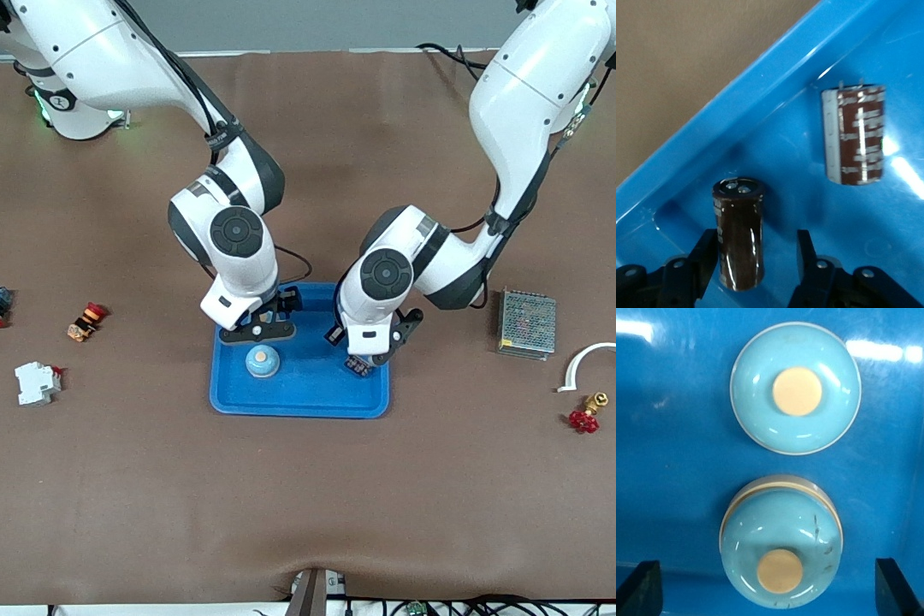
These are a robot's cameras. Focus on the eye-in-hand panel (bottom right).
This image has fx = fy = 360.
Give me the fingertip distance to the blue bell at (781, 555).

1.2cm

